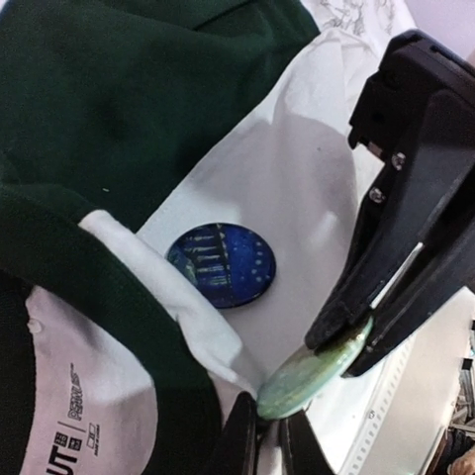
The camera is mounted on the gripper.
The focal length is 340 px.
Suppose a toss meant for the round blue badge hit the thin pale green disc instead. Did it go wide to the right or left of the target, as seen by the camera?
right
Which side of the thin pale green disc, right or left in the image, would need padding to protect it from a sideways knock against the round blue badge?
left
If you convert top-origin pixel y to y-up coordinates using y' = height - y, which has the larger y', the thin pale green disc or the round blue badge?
the round blue badge
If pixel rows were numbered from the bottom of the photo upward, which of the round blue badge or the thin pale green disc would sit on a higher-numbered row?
the round blue badge
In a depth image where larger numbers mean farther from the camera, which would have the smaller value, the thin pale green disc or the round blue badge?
the thin pale green disc
